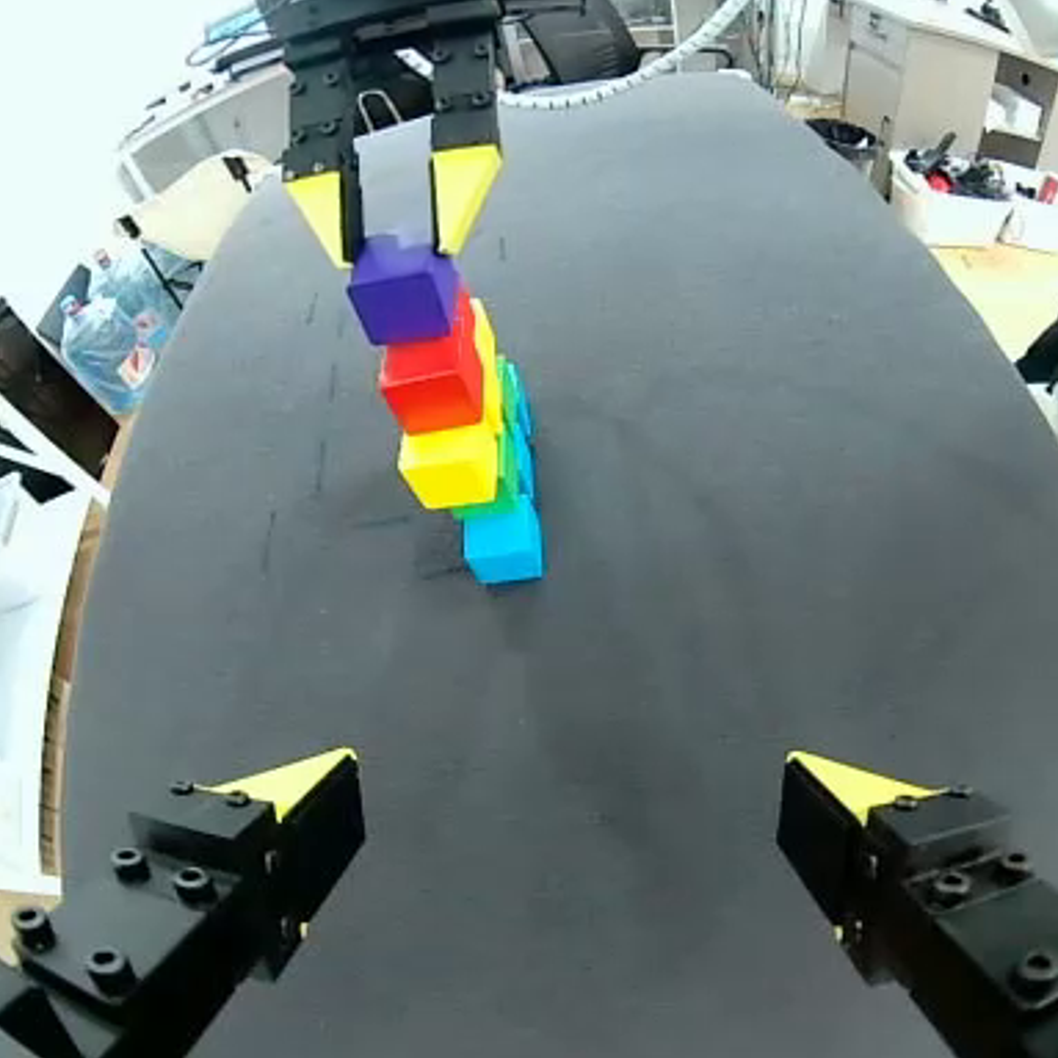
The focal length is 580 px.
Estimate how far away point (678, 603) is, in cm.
26.3
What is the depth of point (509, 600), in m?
0.275
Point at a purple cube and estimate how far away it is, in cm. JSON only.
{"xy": [404, 285], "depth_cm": 17.0}
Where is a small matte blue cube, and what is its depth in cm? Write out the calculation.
Position in the image: (501, 548)
Endpoints: (466, 547), (540, 536)
Apparent size = sqrt((540 - 466)^2 + (547 - 536)^2) = 75 px
Physical size: about 3.3 cm
Depth = focal length * physical size / apparent size = 580 * 3.3 / 75 = 25.5 cm
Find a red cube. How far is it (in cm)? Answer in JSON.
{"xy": [435, 385], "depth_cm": 19.2}
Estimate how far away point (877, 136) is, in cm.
138.9
